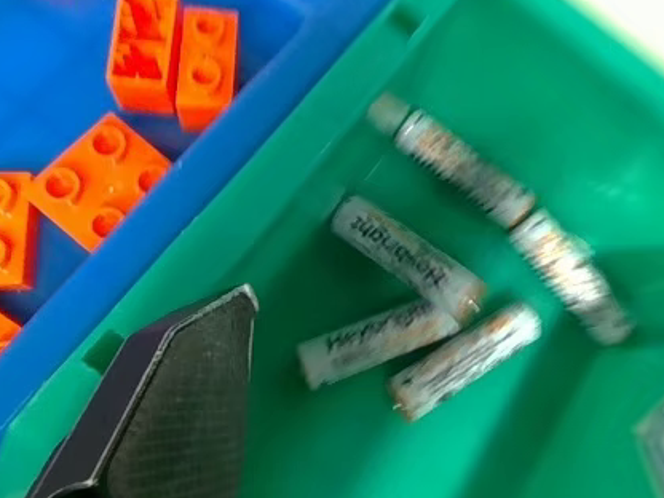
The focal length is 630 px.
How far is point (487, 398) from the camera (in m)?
0.209
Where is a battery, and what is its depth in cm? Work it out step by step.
Pixel: (458, 363)
Endpoints: (394, 405), (534, 312)
Size in the image = √((534 − 394)² + (405 − 312)²) = 168 px
Actual size ≈ 5.4 cm
Distance = focal length × actual size / size in the image = 630 × 5.4 / 168 = 20.2 cm
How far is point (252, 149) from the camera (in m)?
0.145
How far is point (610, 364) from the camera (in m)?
0.202
